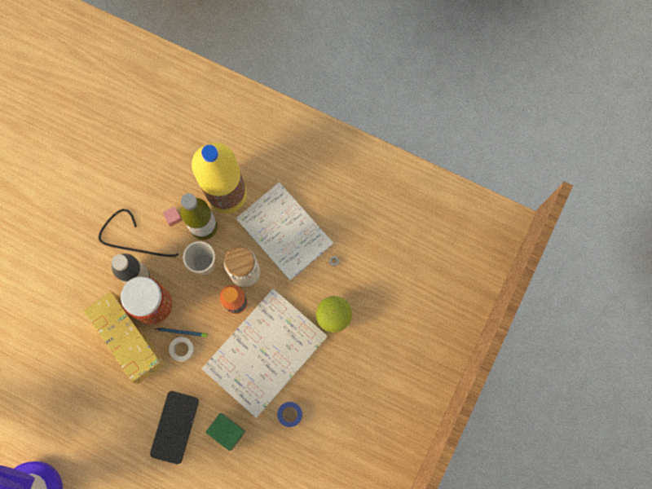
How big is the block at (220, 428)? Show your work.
Physical span ≈ 6.4 cm
Edges: (212, 422), (237, 441)
Span in the image = √((237 - 212)² + (441 - 422)²) = 31 px
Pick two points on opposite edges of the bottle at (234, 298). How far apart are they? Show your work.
Physical span ≈ 5.0 cm
Edges: (224, 307), (243, 291)
Span in the image = √((243 - 224)² + (307 - 291)²) = 25 px
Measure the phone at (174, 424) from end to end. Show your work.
Physical span ≈ 13.9 cm
Edges: (164, 460), (184, 394)
Span in the image = √((184 - 164)² + (460 - 394)²) = 69 px
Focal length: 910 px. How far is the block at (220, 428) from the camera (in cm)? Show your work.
Distance = focal length × physical span / span in the image = 910 × 6.4 / 31 = 187.9 cm
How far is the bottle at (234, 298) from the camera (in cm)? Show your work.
Distance = focal length × physical span / span in the image = 910 × 5.0 / 25 = 182.0 cm
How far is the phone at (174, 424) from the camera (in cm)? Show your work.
Distance = focal length × physical span / span in the image = 910 × 13.9 / 69 = 183.3 cm
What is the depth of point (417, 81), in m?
3.040
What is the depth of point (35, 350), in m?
1.944
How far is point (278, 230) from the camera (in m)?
1.985
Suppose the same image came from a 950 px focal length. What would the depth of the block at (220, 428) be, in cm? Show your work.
Distance = focal length × physical span / span in the image = 950 × 6.4 / 31 = 196.1 cm
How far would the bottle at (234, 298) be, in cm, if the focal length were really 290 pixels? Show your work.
Distance = focal length × physical span / span in the image = 290 × 5.0 / 25 = 58.0 cm
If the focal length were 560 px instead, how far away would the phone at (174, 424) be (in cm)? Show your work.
Distance = focal length × physical span / span in the image = 560 × 13.9 / 69 = 112.8 cm
